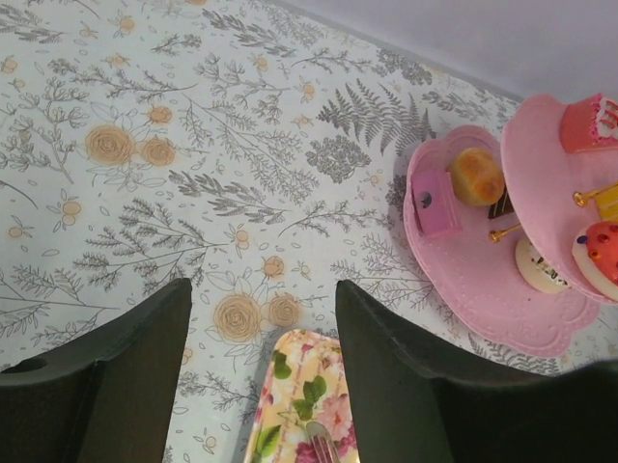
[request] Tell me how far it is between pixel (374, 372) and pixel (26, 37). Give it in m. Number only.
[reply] 0.412
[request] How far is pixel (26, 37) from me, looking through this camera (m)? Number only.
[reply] 0.341
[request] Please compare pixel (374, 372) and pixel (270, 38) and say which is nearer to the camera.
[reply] pixel (374, 372)
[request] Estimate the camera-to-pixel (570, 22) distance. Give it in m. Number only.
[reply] 0.521
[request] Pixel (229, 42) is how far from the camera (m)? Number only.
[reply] 0.431
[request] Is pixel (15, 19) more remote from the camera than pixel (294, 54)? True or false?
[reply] false
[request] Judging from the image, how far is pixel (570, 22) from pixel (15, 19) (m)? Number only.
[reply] 0.597
